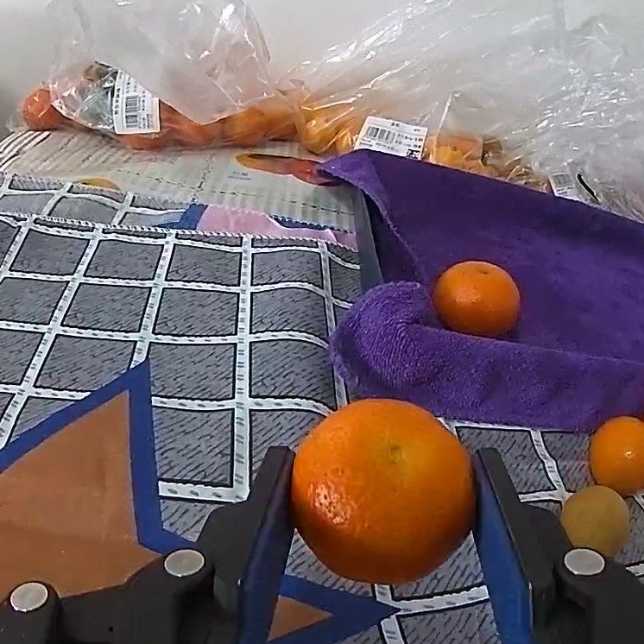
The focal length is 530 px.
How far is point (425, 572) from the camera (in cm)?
10.0
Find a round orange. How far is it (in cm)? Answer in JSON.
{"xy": [383, 492], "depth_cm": 9.7}
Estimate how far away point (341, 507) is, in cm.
9.6
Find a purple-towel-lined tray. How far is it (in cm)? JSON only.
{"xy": [565, 280], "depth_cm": 34.6}
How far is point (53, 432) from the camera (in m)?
0.152
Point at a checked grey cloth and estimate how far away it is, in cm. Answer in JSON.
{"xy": [47, 298], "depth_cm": 20.5}
